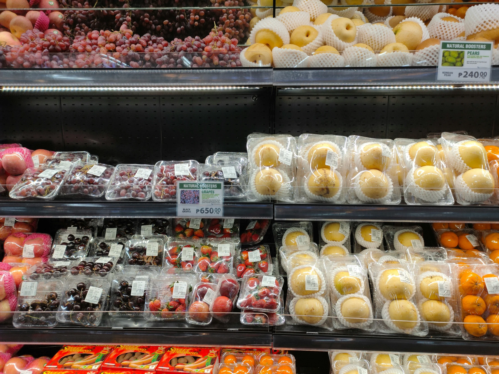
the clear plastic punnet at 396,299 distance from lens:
45.3 inches
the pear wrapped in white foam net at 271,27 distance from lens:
47.8 inches
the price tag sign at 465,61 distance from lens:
42.6 inches
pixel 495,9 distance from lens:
45.5 inches
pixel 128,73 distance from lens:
43.6 inches
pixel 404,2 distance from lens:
52.2 inches
